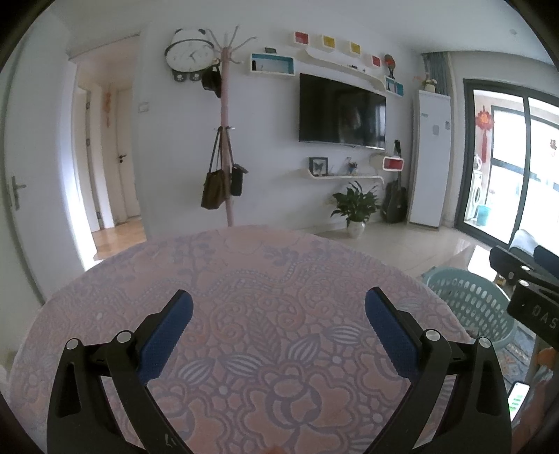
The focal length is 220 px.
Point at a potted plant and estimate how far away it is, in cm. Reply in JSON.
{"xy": [356, 205], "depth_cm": 191.2}
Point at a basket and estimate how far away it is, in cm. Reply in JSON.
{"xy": [445, 281], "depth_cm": 40.2}
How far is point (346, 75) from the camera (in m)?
1.595
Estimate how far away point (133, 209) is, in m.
2.616
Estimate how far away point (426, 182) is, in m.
2.096
